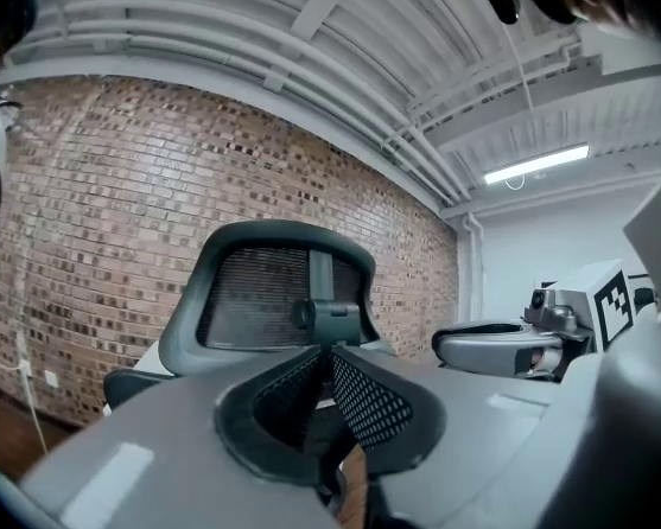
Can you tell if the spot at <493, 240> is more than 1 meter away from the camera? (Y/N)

Y.

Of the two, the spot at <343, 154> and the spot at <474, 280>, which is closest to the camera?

The spot at <343, 154>.

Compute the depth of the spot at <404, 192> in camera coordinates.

~1.99 meters.

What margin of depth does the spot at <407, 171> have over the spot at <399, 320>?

~0.28 meters.

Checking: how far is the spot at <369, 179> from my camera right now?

~1.63 meters.

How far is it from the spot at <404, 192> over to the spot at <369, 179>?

~0.62 meters.

